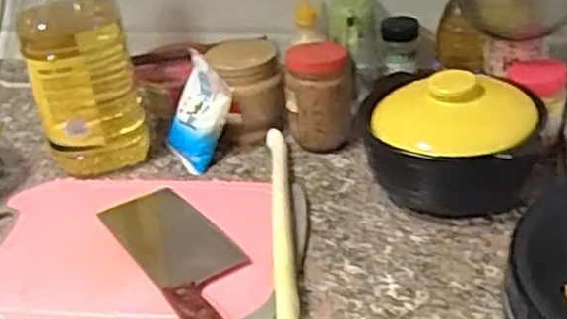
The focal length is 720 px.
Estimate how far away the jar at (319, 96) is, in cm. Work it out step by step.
Edge pixels: (319, 41), (319, 152)
True size ≈ 15.0 cm
Size in pixels = 152 - 41 = 111 px
Depth = focal length · true size / size in pixels = 720 · 15.0 / 111 = 97.3 cm
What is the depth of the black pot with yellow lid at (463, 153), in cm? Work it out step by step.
Edge pixels: (359, 119), (546, 119)
True size ≈ 22.4 cm
Size in pixels = 546 - 359 = 187 px
Depth = focal length · true size / size in pixels = 720 · 22.4 / 187 = 86.2 cm
